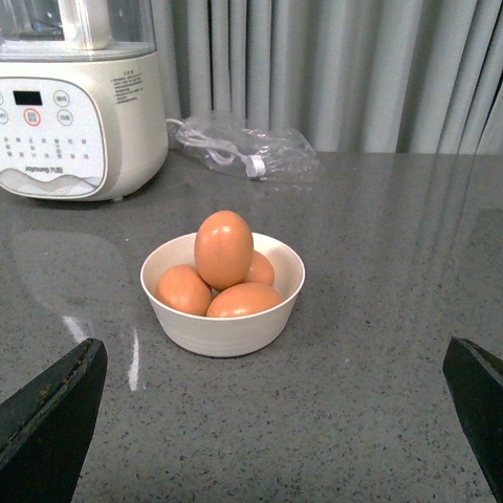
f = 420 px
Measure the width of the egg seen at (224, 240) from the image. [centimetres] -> 4 centimetres or so.
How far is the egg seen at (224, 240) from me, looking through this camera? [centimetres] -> I'd say 29 centimetres.
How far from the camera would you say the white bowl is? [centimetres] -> Maybe 27 centimetres.
